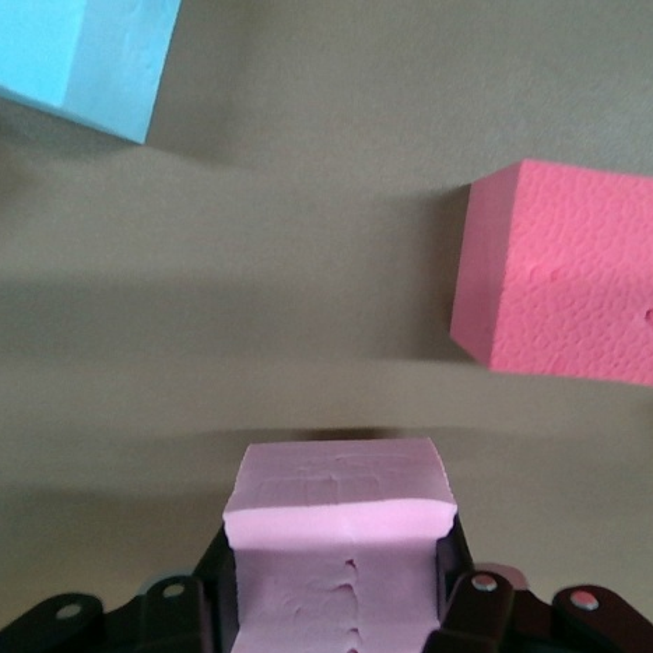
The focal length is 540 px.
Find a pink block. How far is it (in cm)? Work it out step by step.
Pixel: (585, 269)
Edges: (573, 375), (600, 172)
Size in pixels = sqrt((600 - 573)**2 + (375 - 172)**2) = 205 px
Physical size ~ 5.6 cm
Depth = focal length * physical size / size in pixels = 540 * 5.6 / 205 = 14.8 cm
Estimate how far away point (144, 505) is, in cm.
21.7
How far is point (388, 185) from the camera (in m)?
0.199
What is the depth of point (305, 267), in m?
0.203
